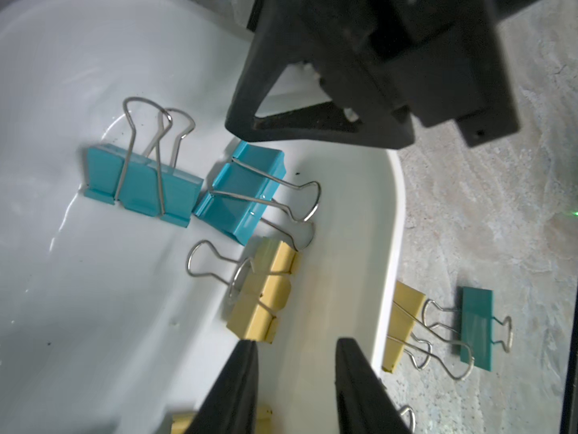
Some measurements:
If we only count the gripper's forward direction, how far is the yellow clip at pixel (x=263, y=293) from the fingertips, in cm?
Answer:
5 cm in the pointing direction.
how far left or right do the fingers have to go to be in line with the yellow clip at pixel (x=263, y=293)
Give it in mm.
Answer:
My estimate is 18 mm to the left.
